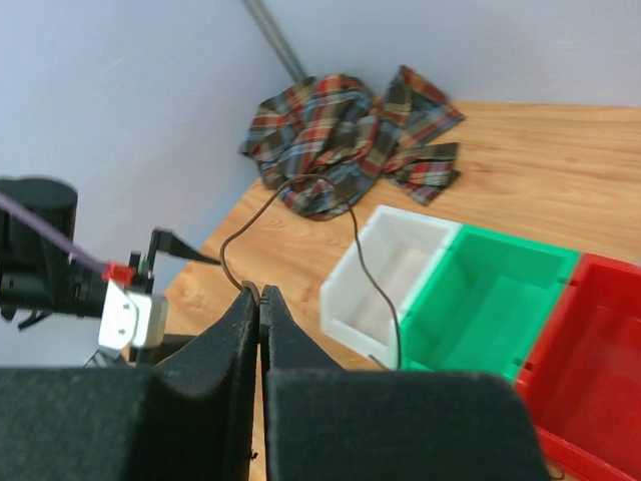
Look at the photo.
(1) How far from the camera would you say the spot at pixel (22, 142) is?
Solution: 65.7cm
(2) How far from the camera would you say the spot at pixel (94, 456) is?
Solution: 2.9cm
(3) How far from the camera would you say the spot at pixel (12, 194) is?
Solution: 32.7cm
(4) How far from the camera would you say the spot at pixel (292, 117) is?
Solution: 87.9cm
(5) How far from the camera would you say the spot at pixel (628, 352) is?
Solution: 42.5cm
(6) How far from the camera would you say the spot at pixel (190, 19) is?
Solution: 78.3cm
